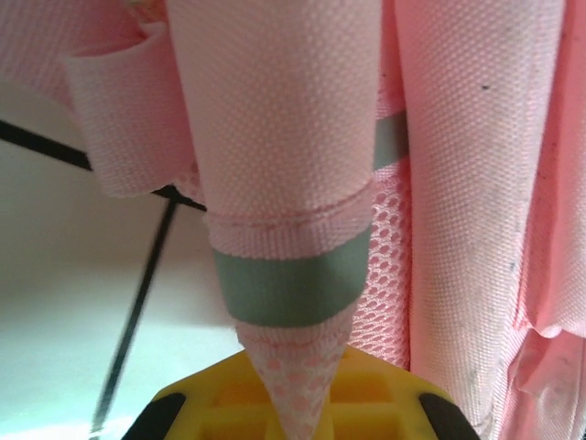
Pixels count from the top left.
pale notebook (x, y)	can't see any pale notebook
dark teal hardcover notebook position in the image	can't see any dark teal hardcover notebook
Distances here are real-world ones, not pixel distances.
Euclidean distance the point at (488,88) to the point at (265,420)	6.8cm
